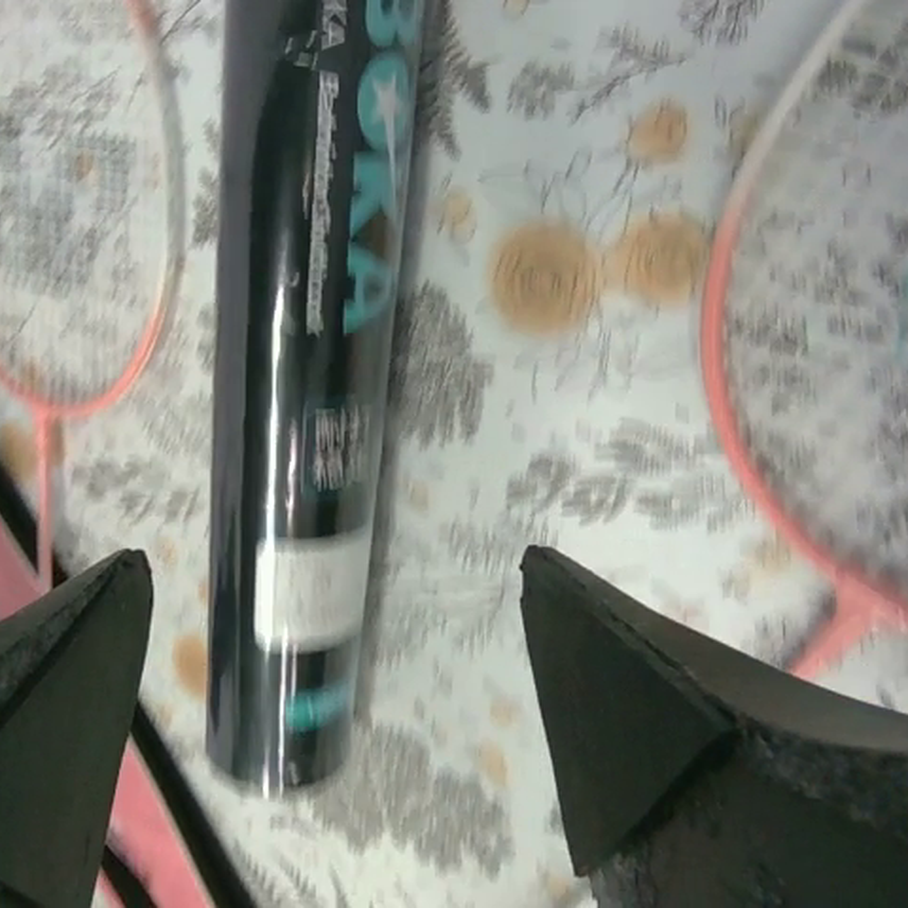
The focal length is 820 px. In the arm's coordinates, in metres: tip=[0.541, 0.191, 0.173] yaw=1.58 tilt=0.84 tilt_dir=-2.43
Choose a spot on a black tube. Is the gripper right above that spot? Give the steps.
Black tube: at (322, 55)
Spot straight below the gripper: (628, 409)
Gap right in the image ≈ -0.086 m
Gap up in the image ≈ 0.113 m
Image right, in the arm's axes = (cos(yaw), sin(yaw)) = (cos(1.58), sin(1.58)) = (-0.009, 1.000)
Image up, in the arm's axes = (-sin(yaw), cos(yaw)) = (-1.000, -0.009)
Move = gap right * image right + gap up * image up = -0.086 * (-0.009, 1.000) + 0.113 * (-1.000, -0.009) = (-0.112, -0.087) m
Target = tip + move = (0.541, 0.191) + (-0.112, -0.087) = (0.429, 0.104) m
Length of the move = sqrt((-0.112)^2 + (-0.087)^2) = 0.142 m
Lined up (within 0.02 m)? 0.142 >= 0.02, so no
